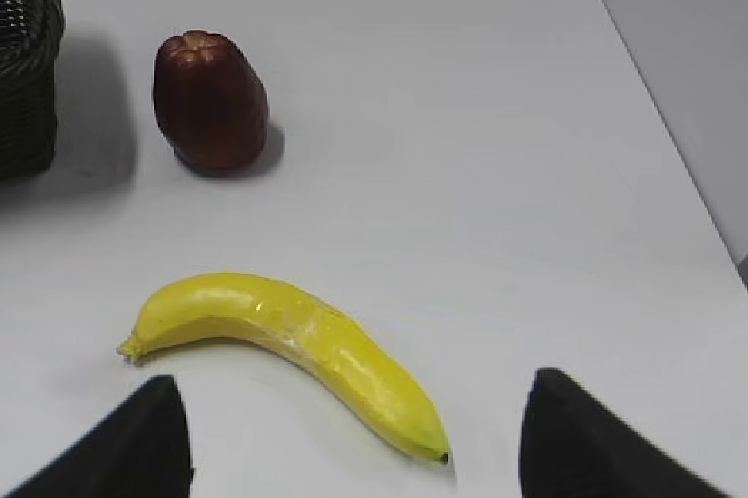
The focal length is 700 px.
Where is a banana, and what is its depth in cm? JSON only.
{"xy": [257, 310], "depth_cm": 35.6}
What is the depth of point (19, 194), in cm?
43.9
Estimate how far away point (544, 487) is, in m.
0.110
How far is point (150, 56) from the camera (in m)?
0.524
